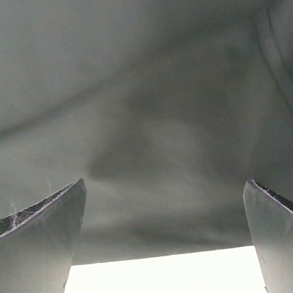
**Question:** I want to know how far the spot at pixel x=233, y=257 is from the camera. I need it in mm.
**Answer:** 174 mm from the camera.

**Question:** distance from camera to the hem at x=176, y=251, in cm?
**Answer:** 18.2 cm, roughly.

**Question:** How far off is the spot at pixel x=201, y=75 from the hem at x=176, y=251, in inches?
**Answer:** Roughly 4.4 in.

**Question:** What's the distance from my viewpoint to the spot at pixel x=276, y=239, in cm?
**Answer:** That's 10.3 cm.

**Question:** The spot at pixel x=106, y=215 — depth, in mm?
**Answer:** Close to 185 mm.

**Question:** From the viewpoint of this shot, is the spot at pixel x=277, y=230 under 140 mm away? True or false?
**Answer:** true

